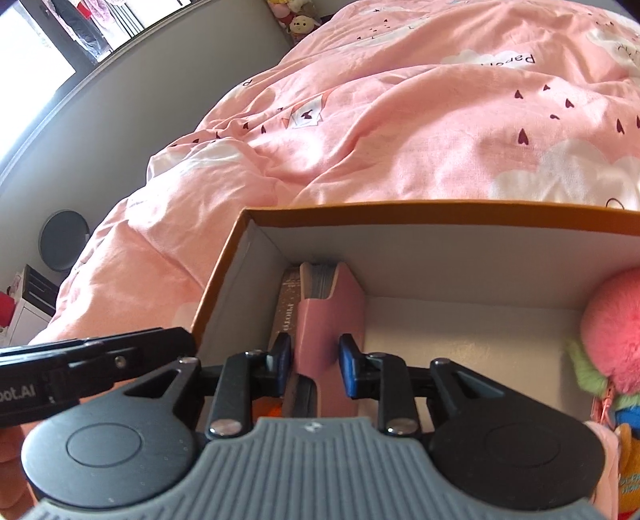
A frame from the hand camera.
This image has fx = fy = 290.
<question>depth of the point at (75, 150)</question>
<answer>~86.4 cm</answer>
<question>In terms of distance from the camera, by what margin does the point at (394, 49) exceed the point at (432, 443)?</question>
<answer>~33.8 cm</answer>
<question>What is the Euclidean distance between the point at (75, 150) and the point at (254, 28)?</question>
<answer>~127.8 cm</answer>
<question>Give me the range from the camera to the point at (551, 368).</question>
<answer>~14.8 cm</answer>
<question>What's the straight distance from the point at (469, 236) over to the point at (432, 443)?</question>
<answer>~10.8 cm</answer>
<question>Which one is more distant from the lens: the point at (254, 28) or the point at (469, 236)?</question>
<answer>the point at (254, 28)</answer>
